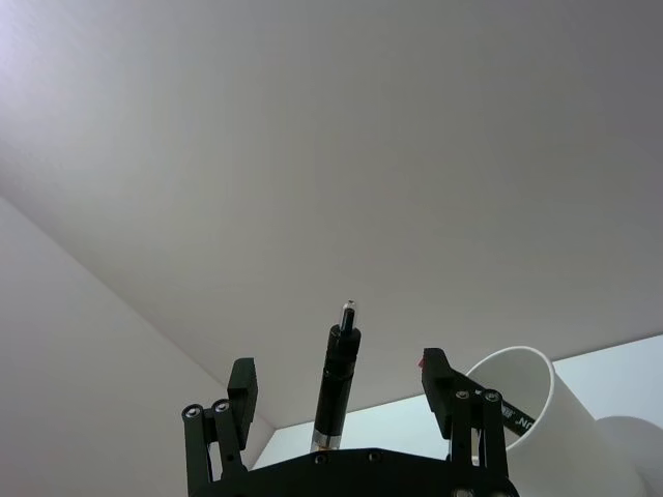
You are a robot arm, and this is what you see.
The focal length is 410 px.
Q: At what distance from the camera does point (646, 231) appear (cm)? Tell me briefly.
A: About 30.3 cm from the camera.
Q: For my depth test, please say which of point (618, 261) and point (42, 150) is the farther object. Answer in a sentence.
A: Point (42, 150) is farther.
Q: Find how much deeper point (310, 101) is than point (452, 44) in this image. Answer in cm. Tell me briefly.
A: Close to 8.0 cm.
Q: From the camera's point of view, is point (601, 251) more than 22 cm away? Yes or no?
A: Yes.
Q: Work out how far point (488, 209) is from the camera's viewpoint. Answer in cm. Tell me briefly.
A: About 35.2 cm from the camera.
Q: Next, the distance between point (488, 209) and point (618, 261). Answer in cm. Answer in a sentence.
A: It's about 11.0 cm.
Q: Not the pixel distance, the real one: how far is point (646, 231) from point (310, 101) (cm)? Tell me briefly.
A: Estimated: 28.7 cm.
